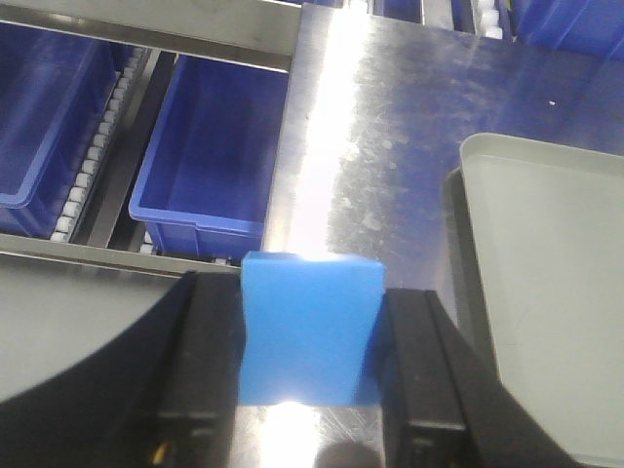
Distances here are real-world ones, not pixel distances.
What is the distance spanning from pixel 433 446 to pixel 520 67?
19.97 inches

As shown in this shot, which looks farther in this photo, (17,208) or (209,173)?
(209,173)

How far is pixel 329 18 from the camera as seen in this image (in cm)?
50.8

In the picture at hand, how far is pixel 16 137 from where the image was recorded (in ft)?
3.144

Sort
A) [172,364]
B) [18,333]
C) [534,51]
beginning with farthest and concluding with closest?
[18,333], [534,51], [172,364]

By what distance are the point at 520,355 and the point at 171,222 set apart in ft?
1.959

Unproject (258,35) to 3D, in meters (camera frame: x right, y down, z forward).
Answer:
(-0.049, -0.204, 0.563)

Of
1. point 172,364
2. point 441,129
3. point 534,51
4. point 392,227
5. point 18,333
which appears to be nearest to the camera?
point 172,364

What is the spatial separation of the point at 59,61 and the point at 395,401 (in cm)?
118.0

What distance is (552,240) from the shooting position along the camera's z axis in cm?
34.7

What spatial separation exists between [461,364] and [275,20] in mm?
521

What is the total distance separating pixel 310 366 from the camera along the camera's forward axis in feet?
0.359

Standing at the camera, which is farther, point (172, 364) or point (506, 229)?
point (506, 229)

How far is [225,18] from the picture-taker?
0.545m

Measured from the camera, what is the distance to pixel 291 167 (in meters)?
0.368

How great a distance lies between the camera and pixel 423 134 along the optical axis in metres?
0.414

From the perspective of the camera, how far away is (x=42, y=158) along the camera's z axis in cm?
77.6

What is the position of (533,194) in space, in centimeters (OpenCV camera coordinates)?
(17.8, -1.4, 37.5)

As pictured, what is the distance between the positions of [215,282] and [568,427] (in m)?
0.251

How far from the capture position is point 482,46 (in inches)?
20.29

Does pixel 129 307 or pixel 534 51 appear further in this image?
pixel 129 307

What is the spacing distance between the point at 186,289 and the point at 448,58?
45.8 cm

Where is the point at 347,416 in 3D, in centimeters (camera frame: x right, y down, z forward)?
(2.5, 11.0, 26.3)
